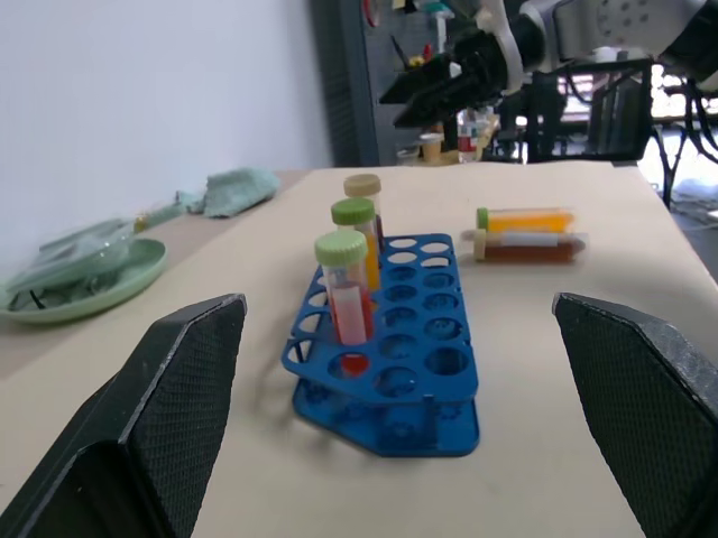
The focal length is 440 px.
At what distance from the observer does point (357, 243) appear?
27.5 cm

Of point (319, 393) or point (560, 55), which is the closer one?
point (319, 393)

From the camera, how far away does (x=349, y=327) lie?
298mm

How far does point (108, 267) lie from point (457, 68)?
43.9 centimetres

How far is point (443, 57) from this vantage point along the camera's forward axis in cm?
41.5

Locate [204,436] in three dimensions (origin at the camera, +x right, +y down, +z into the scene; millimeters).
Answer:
(-27, 29, 77)

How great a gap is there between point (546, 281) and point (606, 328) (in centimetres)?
37.1

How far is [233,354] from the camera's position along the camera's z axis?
9.4cm

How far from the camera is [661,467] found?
68mm

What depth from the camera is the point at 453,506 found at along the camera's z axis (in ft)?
0.770

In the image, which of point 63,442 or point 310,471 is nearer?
point 63,442

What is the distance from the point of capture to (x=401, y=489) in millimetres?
248

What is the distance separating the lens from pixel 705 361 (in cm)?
6.4

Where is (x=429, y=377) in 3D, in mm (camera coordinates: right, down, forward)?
(41, 64, 264)

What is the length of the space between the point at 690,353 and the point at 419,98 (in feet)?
1.197

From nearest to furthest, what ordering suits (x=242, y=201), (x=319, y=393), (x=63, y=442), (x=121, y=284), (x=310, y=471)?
(x=63, y=442)
(x=310, y=471)
(x=319, y=393)
(x=121, y=284)
(x=242, y=201)

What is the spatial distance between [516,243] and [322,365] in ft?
0.893

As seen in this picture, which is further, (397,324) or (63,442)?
(397,324)

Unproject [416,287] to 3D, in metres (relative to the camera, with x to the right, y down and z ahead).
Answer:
(0.046, 0.014, 0.361)

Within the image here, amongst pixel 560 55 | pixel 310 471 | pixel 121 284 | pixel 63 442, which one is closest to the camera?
pixel 63 442

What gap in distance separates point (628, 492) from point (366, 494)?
20.0cm

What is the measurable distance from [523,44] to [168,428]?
40.6cm

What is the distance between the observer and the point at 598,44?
36.6 cm
